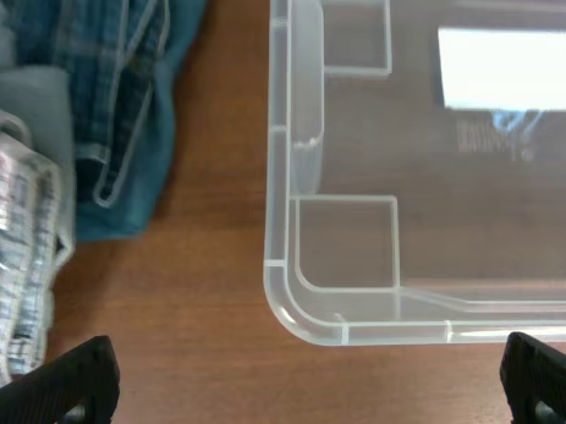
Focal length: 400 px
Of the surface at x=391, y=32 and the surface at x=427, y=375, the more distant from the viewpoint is the surface at x=391, y=32.
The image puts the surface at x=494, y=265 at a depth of 29.0cm.
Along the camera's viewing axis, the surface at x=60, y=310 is 28.8cm out.
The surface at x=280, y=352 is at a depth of 28.2cm.
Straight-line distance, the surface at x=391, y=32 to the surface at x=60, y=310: 33.1cm.
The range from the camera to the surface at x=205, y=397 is 27.7cm.
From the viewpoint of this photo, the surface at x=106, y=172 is 27.1cm away.
